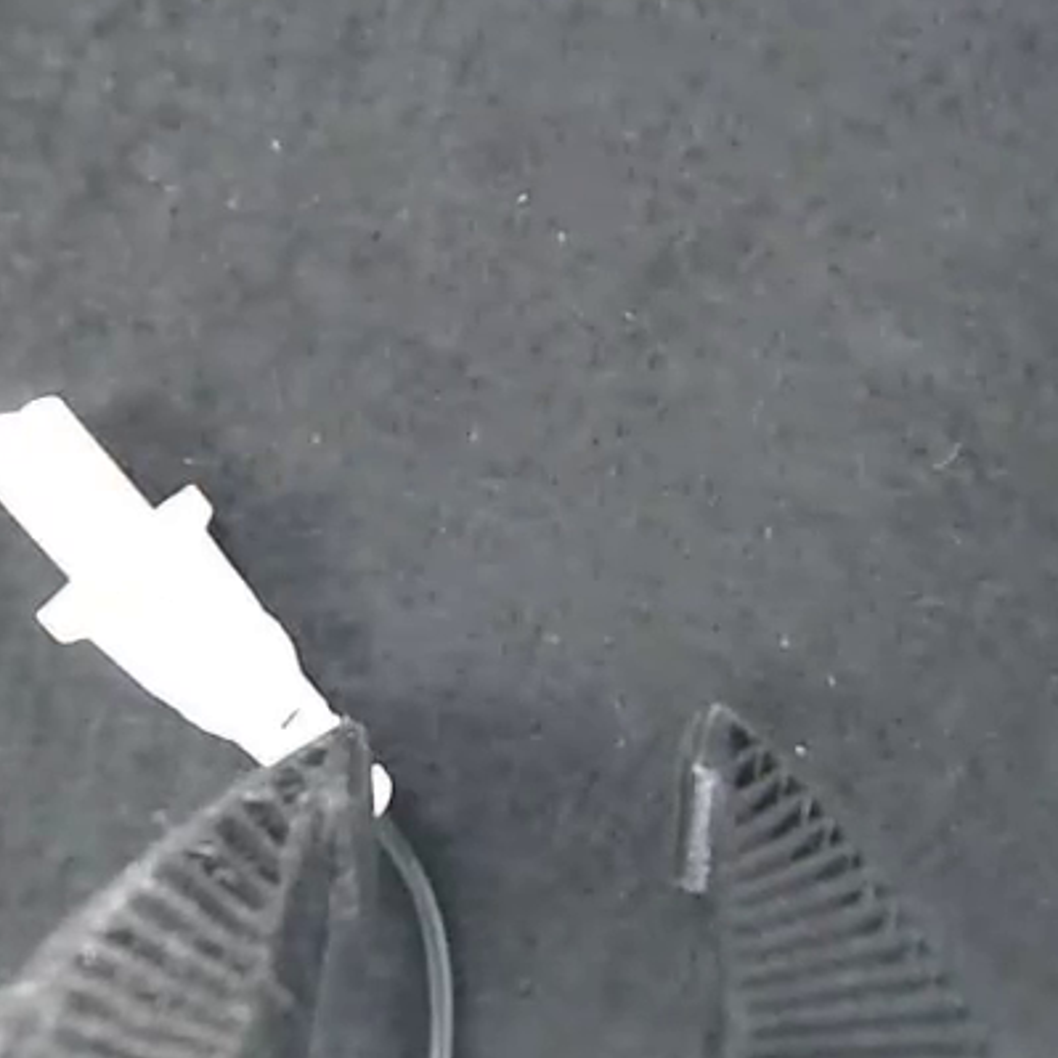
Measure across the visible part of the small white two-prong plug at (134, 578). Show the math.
Real span ~ 4.1 cm
Edge pixels: (28, 403), (234, 743)
Span in pixels = sqrt((234 - 28)**2 + (743 - 403)**2) = 398 px
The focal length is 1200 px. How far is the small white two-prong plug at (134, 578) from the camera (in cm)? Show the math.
Depth = focal length * real span / span in pixels = 1200 * 4.1 / 398 = 12.4 cm
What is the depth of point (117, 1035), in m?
0.086
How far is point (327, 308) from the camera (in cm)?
12.9
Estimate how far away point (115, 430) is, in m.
0.127
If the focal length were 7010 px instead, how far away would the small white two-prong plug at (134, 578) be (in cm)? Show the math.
Depth = focal length * real span / span in pixels = 7010 * 4.1 / 398 = 72.2 cm
